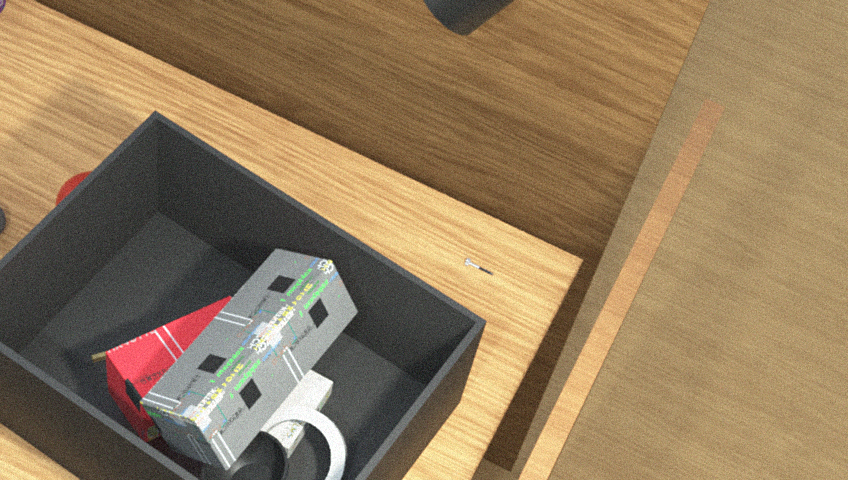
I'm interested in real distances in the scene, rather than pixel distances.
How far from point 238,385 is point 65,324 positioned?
0.296m

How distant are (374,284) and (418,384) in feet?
0.468

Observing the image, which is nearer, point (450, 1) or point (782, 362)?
point (450, 1)

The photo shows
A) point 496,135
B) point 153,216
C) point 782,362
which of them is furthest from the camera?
point 782,362

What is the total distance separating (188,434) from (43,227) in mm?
252

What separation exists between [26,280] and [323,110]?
585 millimetres

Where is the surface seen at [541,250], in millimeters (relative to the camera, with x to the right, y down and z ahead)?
(132, 12, 1741)

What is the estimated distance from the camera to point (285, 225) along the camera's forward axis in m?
1.561

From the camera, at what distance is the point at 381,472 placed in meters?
1.430

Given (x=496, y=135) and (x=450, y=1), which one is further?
(x=496, y=135)

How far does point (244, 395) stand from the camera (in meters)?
1.406

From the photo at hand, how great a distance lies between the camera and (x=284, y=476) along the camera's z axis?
1.460 m

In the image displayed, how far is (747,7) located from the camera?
3126 millimetres

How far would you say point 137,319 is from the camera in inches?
63.87

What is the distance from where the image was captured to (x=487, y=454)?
2482 mm

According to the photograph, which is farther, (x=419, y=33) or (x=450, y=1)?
(x=419, y=33)

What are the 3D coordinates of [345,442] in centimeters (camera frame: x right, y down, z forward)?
(-8.0, 20.6, 157.7)

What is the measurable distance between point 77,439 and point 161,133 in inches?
12.88

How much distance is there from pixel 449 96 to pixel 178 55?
40.4cm

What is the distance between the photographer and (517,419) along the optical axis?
2.357 meters

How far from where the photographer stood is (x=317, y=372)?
63.63 inches

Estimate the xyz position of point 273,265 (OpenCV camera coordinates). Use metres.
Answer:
(-0.145, 0.025, 1.496)

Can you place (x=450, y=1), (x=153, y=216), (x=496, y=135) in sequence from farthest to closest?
1. (x=496, y=135)
2. (x=153, y=216)
3. (x=450, y=1)
